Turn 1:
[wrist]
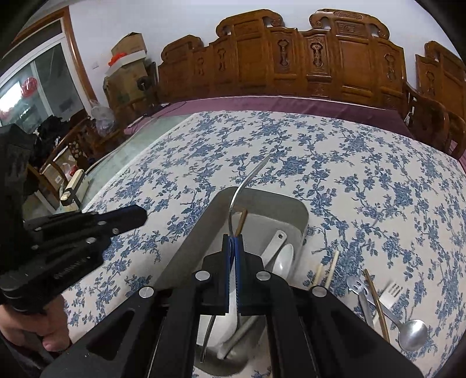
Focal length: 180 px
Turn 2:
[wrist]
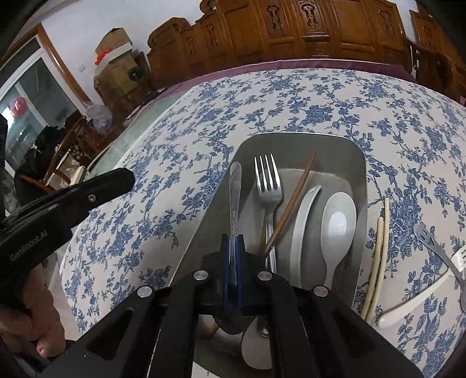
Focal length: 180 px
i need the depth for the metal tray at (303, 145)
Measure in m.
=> 0.170
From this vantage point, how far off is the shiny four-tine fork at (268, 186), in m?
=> 0.190
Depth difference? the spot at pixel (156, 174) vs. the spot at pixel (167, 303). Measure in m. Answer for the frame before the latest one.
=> 0.349
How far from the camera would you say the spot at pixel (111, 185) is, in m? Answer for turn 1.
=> 0.446
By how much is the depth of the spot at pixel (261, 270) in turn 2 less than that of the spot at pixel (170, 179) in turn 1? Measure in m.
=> 0.300
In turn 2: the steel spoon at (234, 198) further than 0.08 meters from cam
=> Yes
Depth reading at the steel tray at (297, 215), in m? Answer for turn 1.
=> 0.214
